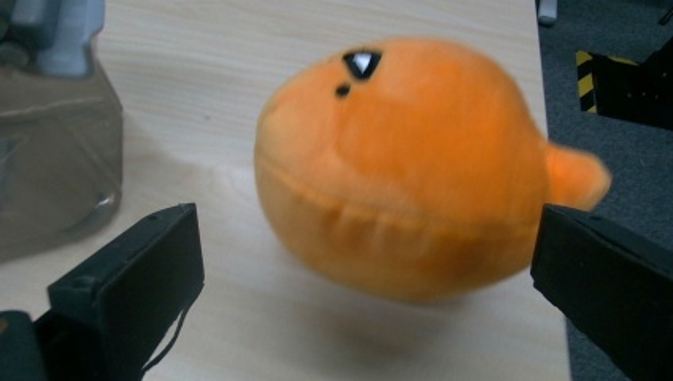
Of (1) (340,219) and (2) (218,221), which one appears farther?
(2) (218,221)

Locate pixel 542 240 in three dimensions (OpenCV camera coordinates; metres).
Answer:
(0.051, 0.012, 0.084)

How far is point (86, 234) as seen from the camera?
0.20 meters

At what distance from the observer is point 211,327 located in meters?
0.18

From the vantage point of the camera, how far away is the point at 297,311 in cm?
18.7

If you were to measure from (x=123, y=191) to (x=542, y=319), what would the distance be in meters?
0.26

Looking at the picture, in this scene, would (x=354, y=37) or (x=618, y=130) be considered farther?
(x=618, y=130)

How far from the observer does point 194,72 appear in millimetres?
282

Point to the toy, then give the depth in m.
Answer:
(413, 170), 0.114 m

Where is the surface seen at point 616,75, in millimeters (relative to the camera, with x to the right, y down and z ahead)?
(1007, -415, 1221)

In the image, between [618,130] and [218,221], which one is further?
[618,130]

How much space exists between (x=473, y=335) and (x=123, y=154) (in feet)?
0.81

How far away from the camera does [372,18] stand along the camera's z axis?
1.082 feet

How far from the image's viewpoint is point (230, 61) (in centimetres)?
29.1

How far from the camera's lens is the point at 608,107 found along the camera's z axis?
3.739ft

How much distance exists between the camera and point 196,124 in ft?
0.83

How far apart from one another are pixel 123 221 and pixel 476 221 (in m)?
0.20

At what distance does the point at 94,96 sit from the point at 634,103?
1500mm
